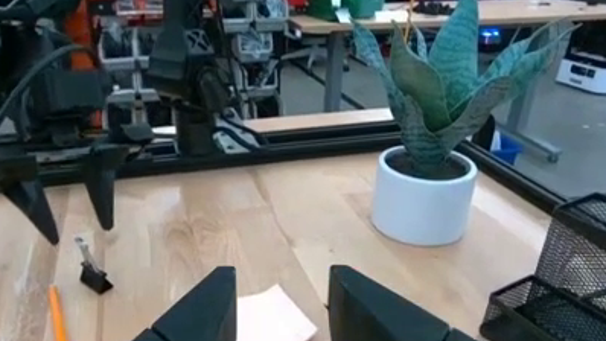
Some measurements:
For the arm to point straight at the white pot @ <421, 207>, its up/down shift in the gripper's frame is 118 mm down.
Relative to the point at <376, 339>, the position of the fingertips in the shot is higher.
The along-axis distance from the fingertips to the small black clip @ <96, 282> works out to 298 mm.
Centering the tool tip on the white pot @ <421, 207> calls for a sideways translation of 173 mm right.
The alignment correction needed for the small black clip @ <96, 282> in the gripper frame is 135 mm left and 170 mm down.
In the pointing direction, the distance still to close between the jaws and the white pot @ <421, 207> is 352 mm.
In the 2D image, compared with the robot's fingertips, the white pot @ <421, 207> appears higher.
